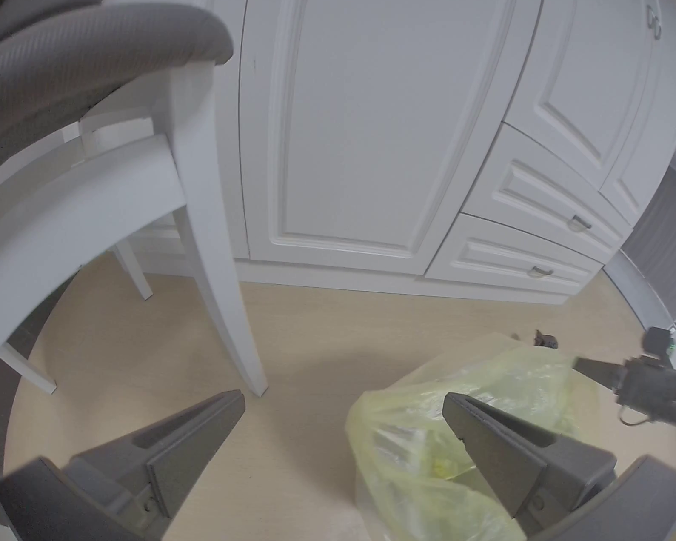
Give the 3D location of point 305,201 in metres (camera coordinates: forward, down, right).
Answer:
(0.376, -0.121, -0.056)

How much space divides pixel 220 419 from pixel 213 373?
0.355 m

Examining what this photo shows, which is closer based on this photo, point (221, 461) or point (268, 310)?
point (221, 461)

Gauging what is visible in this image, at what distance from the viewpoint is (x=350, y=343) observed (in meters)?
0.447

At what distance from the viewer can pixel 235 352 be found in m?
0.219

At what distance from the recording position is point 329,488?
0.242m

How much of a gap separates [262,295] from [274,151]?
12.46 inches

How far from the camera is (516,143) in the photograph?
288 millimetres

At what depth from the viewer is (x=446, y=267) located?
49.6cm

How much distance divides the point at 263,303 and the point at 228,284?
0.341 m

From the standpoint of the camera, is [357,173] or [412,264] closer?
[357,173]

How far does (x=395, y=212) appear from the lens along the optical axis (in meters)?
0.397

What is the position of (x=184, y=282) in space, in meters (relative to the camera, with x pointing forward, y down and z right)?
(0.483, 0.024, -0.381)

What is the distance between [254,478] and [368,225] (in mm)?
473

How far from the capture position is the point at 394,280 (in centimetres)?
53.4

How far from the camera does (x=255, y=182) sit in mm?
345

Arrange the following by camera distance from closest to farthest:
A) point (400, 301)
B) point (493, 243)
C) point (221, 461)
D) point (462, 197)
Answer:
point (221, 461) < point (462, 197) < point (493, 243) < point (400, 301)

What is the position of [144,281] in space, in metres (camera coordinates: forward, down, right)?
(0.403, 0.016, -0.440)

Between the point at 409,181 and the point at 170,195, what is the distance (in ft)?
1.157

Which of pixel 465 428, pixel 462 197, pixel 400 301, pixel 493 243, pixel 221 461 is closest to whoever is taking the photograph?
pixel 465 428

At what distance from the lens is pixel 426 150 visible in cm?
31.6

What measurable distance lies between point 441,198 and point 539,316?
0.665 metres

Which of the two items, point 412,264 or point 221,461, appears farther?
point 412,264
